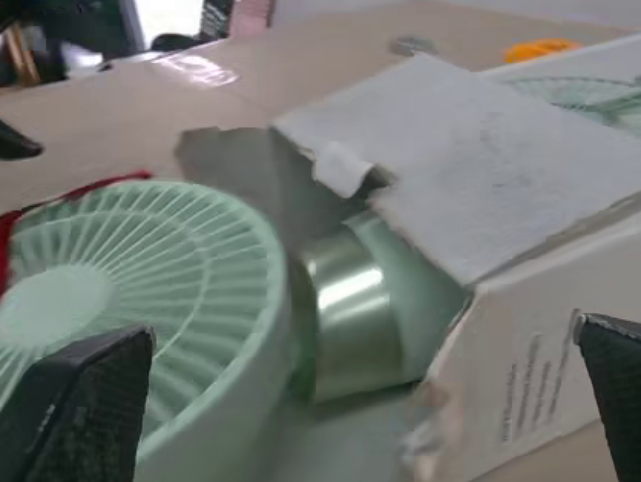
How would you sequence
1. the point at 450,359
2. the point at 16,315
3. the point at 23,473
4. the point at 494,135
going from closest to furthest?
the point at 23,473
the point at 450,359
the point at 16,315
the point at 494,135

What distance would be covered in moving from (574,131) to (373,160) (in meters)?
0.069

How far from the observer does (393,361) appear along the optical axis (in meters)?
0.189

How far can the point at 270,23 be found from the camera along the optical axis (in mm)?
1028

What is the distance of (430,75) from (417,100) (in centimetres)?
2.4

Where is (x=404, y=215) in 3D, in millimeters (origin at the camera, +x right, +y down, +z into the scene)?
(24, -7, 175)

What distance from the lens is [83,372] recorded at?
0.070 metres

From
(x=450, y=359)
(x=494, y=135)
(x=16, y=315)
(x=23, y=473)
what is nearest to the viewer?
(x=23, y=473)

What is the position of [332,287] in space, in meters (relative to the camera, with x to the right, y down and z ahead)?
(0.003, 0.014, 0.182)

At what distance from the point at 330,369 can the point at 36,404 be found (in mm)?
127

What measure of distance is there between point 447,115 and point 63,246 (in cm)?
14.4

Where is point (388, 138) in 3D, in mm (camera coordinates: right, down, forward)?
(24, -36, 221)

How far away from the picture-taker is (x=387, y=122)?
0.767 feet

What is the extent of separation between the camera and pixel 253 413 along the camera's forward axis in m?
0.147

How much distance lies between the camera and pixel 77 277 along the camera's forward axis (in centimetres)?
18.5

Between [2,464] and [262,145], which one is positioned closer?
[2,464]

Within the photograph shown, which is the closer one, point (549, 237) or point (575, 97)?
point (549, 237)

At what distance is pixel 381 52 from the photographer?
647mm

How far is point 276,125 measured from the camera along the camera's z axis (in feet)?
0.770

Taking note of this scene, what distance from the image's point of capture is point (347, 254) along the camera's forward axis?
188 mm
